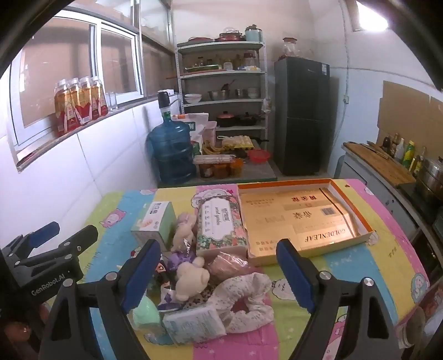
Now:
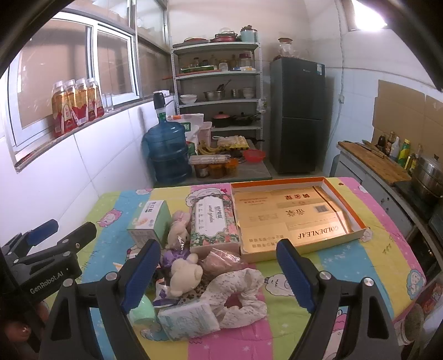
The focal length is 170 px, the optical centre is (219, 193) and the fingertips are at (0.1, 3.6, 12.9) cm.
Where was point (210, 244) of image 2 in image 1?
[217, 247]
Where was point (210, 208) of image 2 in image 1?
[217, 210]
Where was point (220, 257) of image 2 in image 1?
[227, 261]
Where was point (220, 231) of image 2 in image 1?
[228, 234]
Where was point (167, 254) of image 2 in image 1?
[172, 257]
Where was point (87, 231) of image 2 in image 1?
[88, 235]
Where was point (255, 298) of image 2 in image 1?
[262, 302]
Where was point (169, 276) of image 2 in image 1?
[175, 280]
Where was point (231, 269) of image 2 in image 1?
[238, 273]
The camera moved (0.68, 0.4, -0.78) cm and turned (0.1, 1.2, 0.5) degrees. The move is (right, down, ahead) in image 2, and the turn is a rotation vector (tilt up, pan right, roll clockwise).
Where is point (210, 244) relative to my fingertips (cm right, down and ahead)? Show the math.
Match in image 1: (217, 247)
Lens distortion: small
Without the rotation = (217, 247) rotated by (-0.1, -1.2, -0.5) degrees = (214, 247)
Shift in x = 214 - 210 = 4 px, too small to triangulate
Depth ~ 27.6 cm
Right of the camera ~ -1.5 cm
Down from the camera ~ 8.5 cm
Offset = (right, down, depth) - fingertips = (-1.5, 8.5, 27.6) - (0.1, 3.6, 12.9) = (-1.6, 4.9, 14.7) cm
If I closed now, would that point be between the fingertips? no
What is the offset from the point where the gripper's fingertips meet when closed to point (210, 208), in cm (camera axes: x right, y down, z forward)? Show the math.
Match in image 1: (217, 210)
Lens distortion: small
Without the rotation = (217, 210) rotated by (-0.1, -1.2, -0.5) degrees = (214, 210)
Shift in x = 214 - 210 = 4 px, too small to triangulate
Depth ~ 34.3 cm
Right of the camera ~ -1.7 cm
Down from the camera ~ 2.9 cm
Offset = (right, down, depth) - fingertips = (-1.7, 2.9, 34.3) - (0.1, 3.6, 12.9) = (-1.8, -0.7, 21.4) cm
If I closed now, would that point be between the fingertips? no
